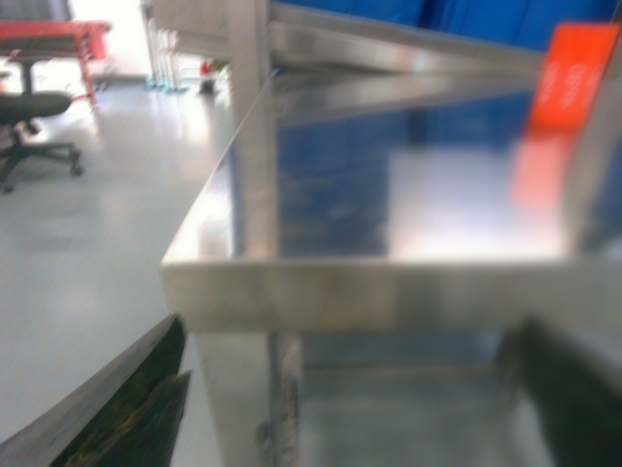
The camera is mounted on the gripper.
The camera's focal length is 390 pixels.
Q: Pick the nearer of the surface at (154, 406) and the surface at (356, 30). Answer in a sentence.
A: Pretty sure it's the surface at (154, 406).
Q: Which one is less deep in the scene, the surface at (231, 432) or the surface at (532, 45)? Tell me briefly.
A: The surface at (231, 432), it seems.
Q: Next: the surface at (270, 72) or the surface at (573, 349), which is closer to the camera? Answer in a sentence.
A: Pretty sure it's the surface at (573, 349).
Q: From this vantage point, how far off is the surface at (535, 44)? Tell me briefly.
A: 28.1 inches.
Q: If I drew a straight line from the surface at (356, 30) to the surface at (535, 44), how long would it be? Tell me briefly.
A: Roughly 13.2 inches.
